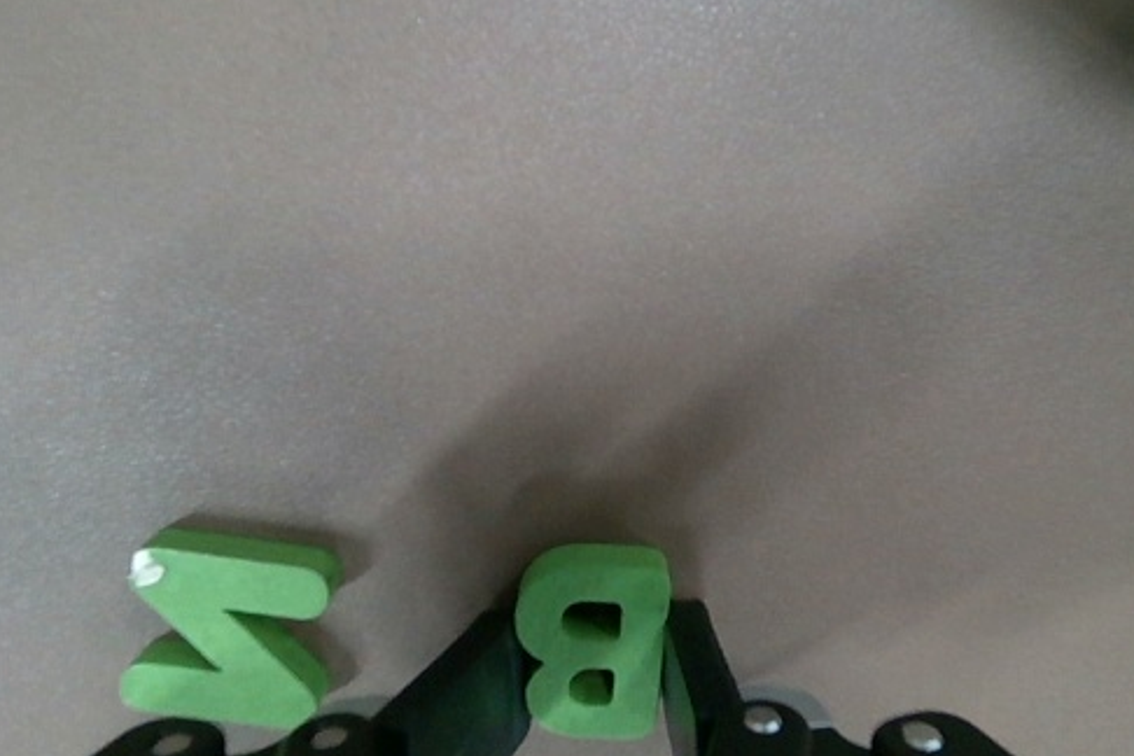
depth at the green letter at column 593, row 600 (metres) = 0.149
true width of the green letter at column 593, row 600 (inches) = 0.9
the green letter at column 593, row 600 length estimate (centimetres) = 3.2
